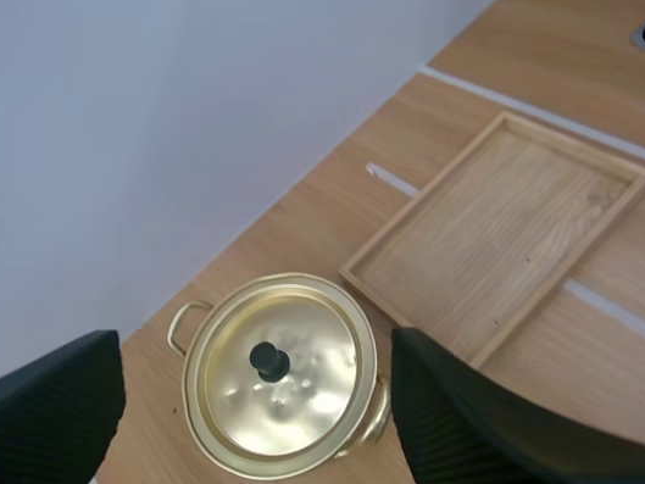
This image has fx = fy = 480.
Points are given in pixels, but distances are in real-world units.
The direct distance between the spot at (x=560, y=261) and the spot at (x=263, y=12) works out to 35.8 cm.
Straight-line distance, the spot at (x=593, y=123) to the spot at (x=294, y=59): 32.8 cm.
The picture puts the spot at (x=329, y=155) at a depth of 60.5 cm.
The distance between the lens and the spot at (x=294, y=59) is 49.1 cm.
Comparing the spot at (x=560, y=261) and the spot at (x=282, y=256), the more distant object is the spot at (x=282, y=256).
